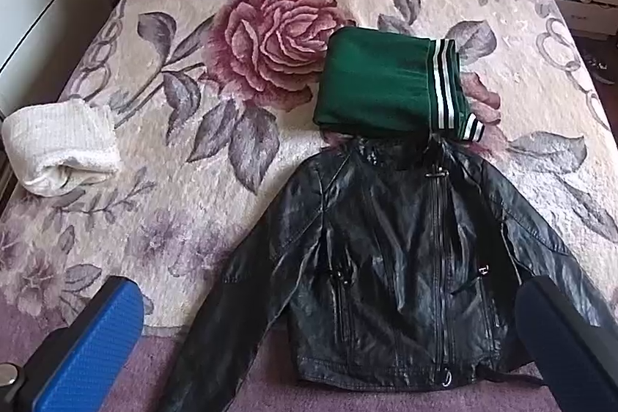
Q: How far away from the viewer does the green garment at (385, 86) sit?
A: ~0.914 metres
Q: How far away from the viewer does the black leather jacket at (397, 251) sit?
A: ~0.760 metres
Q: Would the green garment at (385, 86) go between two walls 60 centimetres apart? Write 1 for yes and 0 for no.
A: 1
